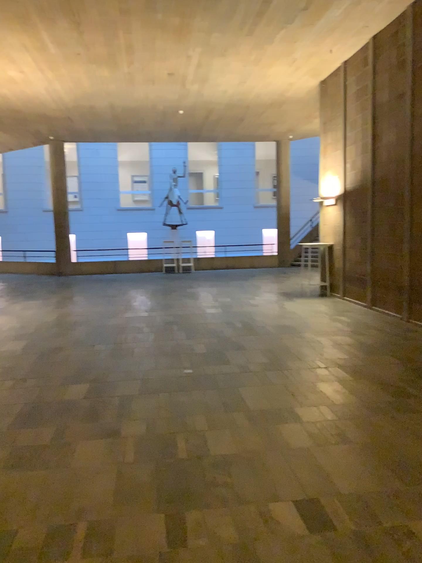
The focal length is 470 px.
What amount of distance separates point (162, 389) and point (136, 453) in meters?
1.26

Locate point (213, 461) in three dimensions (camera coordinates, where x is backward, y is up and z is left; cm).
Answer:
(-309, -123, -2)

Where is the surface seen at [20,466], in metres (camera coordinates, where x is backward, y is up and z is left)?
(-3.09, -1.26, 1.26)

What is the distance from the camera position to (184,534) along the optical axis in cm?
238

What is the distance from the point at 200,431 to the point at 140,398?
2.92 feet

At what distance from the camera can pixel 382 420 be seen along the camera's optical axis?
3703mm

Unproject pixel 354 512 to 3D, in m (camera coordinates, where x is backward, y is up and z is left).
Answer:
(-2.52, -1.28, -0.78)

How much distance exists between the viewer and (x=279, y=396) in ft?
14.0

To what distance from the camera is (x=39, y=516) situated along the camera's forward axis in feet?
8.36

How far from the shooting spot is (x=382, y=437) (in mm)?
3395

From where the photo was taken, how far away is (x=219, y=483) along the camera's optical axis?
2.82 m

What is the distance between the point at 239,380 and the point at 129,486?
80.9 inches

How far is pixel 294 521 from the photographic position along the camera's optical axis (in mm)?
2465

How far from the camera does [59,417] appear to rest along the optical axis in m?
3.86

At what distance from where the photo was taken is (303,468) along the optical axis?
2.98 metres
